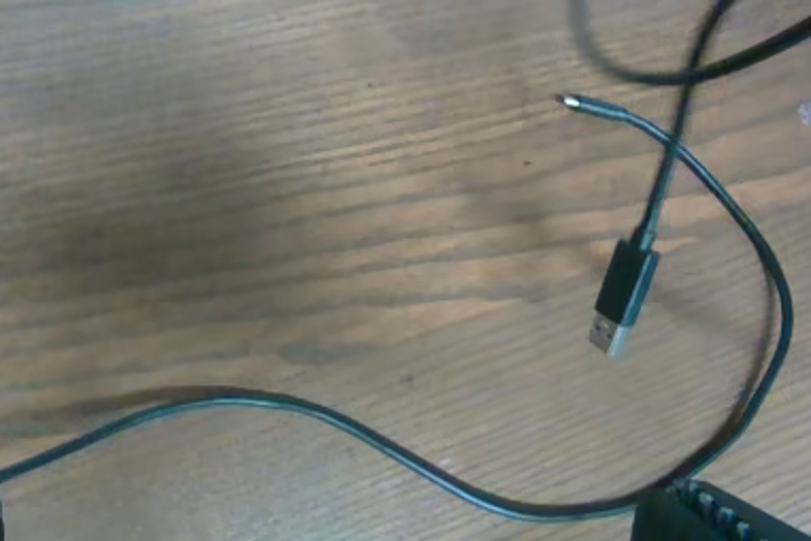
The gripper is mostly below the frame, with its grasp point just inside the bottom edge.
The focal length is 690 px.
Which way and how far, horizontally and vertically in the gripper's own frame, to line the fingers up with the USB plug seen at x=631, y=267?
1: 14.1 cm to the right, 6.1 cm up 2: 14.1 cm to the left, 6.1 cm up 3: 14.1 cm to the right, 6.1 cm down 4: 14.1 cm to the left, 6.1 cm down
3

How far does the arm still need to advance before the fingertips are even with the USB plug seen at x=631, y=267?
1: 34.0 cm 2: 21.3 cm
2

